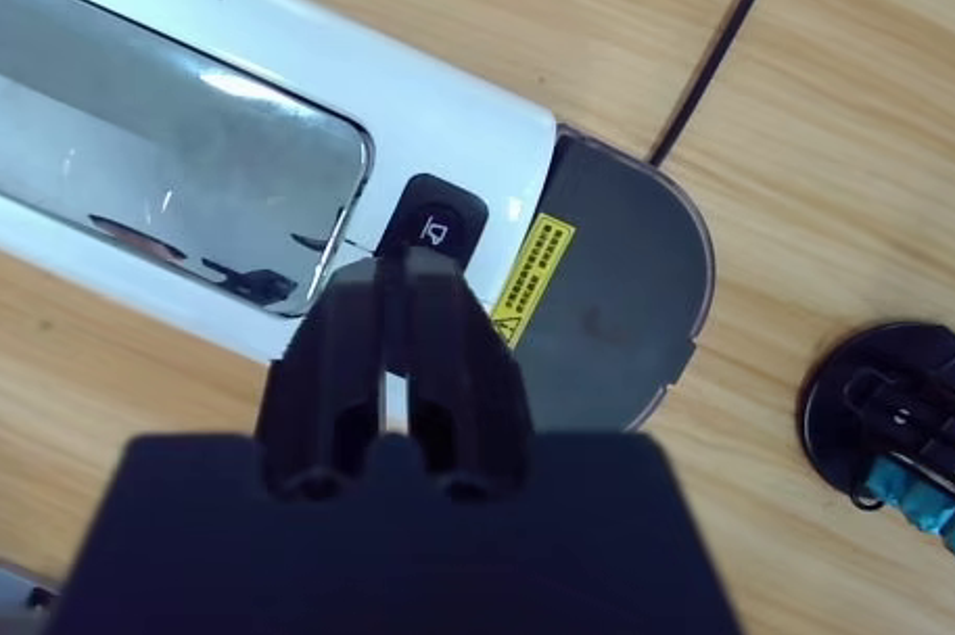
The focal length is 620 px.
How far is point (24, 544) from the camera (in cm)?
41.3
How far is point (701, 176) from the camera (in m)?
0.349
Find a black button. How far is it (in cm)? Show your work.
Location: (437, 216)
Opposite edges: (396, 211), (474, 245)
Apparent size = sqrt((474 - 396)^2 + (245 - 211)^2) = 85 px
Actual size: about 2.0 cm
Distance from the camera = focal length * actual size / apparent size = 620 * 2.0 / 85 = 14.6 cm
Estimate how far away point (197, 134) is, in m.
0.141
